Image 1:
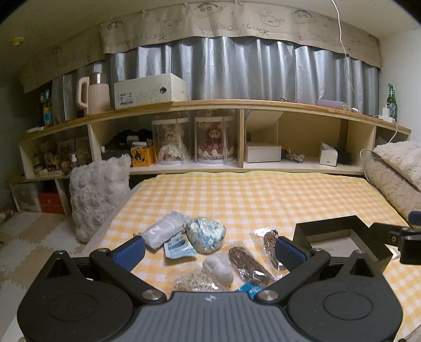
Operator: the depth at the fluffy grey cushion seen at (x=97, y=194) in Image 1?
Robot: 734 millimetres
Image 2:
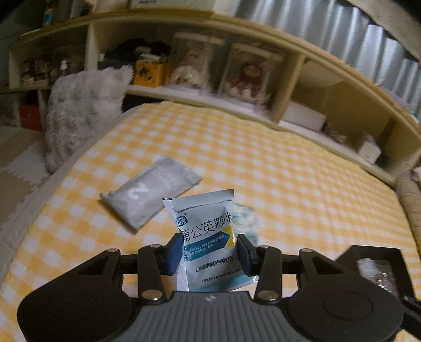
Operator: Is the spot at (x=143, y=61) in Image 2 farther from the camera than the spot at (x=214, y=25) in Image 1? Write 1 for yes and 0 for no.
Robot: 0
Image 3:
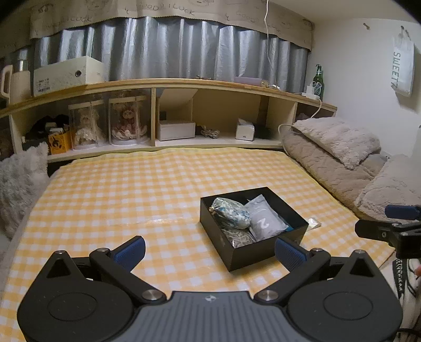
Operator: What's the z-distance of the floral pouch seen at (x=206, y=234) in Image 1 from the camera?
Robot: 445 millimetres
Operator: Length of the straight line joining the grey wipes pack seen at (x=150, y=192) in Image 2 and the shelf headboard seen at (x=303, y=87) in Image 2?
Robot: 737 millimetres
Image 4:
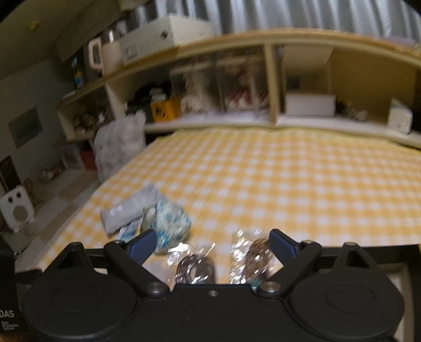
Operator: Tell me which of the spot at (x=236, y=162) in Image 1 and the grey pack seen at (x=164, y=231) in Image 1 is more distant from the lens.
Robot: The spot at (x=236, y=162) in Image 1
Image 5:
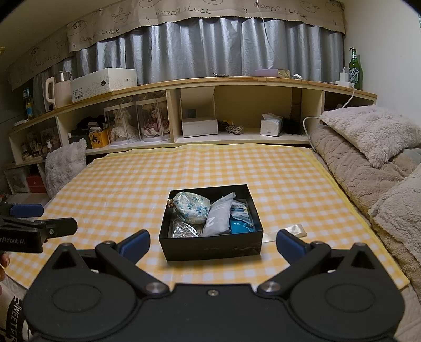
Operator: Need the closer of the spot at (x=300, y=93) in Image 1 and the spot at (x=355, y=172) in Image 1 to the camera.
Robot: The spot at (x=355, y=172) in Image 1
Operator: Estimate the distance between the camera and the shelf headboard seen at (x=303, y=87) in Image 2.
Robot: 652 millimetres
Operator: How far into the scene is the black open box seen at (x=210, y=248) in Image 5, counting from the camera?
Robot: 361 millimetres
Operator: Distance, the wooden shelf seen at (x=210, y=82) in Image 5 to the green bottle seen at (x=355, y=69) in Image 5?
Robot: 832 millimetres
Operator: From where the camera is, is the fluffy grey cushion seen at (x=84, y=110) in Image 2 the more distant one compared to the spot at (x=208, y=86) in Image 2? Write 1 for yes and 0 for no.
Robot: 0
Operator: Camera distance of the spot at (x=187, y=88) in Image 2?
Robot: 601 millimetres
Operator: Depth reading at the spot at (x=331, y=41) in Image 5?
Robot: 825 millimetres
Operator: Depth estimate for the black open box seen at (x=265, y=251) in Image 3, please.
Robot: 377 millimetres
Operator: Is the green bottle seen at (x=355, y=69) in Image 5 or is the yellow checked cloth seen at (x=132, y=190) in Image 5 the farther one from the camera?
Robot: The green bottle
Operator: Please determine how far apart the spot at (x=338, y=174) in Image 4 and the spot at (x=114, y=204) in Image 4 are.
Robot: 511 millimetres
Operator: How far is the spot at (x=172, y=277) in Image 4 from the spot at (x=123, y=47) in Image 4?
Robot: 767 millimetres
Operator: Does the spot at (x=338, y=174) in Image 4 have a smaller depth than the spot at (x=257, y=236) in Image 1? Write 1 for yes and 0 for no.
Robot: 1
